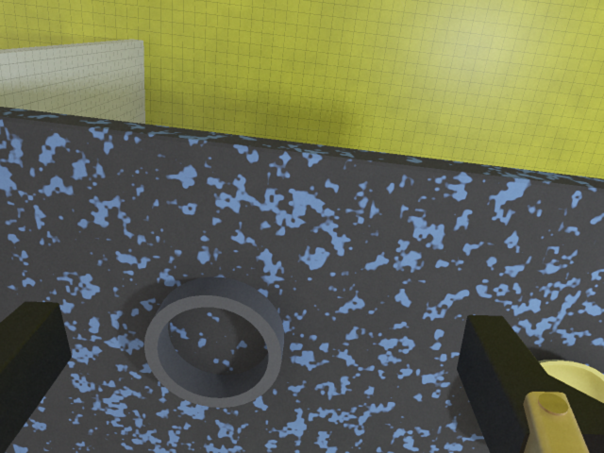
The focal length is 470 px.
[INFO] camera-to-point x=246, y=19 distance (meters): 0.831
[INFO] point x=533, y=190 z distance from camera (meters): 0.290
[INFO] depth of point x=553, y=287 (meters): 0.316
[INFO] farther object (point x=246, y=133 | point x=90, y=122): point x=246, y=133
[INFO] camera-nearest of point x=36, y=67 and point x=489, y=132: point x=36, y=67
